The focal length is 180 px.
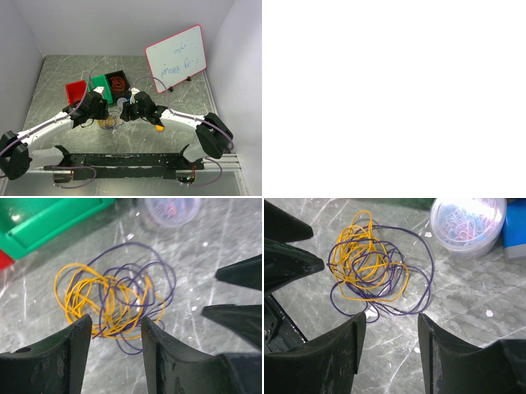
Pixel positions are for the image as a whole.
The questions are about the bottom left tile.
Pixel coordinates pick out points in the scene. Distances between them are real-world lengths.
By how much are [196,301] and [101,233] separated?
16.9cm

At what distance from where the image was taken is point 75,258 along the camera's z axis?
212 millimetres

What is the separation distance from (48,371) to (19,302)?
17.6 centimetres

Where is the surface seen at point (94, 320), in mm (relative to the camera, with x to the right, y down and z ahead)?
(-48, 33, 231)

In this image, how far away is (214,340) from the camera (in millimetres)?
291

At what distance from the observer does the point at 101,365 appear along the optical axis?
244 mm

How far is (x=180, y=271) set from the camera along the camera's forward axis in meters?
0.254

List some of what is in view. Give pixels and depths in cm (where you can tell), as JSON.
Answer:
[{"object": "cables", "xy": [114, 298]}, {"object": "bins", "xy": [31, 223], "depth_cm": 15.3}]

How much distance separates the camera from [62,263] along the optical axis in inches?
8.23

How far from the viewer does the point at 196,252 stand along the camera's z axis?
0.257 meters

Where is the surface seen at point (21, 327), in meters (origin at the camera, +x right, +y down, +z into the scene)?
(-0.133, 0.039, 0.207)

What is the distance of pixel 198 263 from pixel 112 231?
132 millimetres

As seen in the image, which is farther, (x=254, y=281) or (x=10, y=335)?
(x=10, y=335)

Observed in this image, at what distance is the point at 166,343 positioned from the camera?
0.087 m

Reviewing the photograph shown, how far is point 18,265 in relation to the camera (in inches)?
7.71

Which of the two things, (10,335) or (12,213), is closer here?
(12,213)

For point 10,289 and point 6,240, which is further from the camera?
point 10,289

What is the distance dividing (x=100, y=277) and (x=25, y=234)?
0.303 ft
